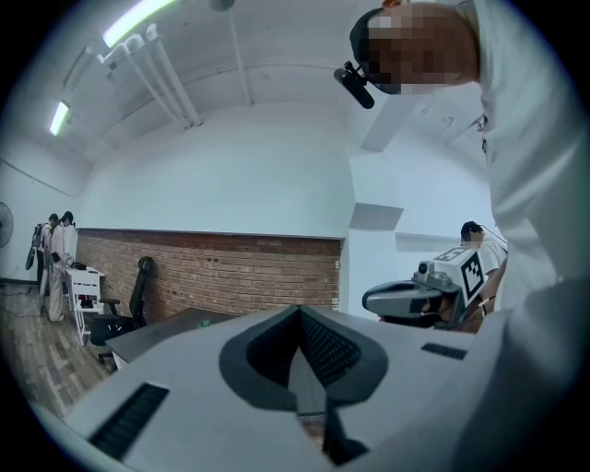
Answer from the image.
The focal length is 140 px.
point (225, 242) distance to camera: 111.9 centimetres
measured distance point (225, 242) to point (337, 289): 102.1 centimetres
camera depth of point (329, 273): 109.7 centimetres
depth of point (229, 149): 115.5 centimetres
distant one of point (341, 293), point (305, 146): point (305, 146)
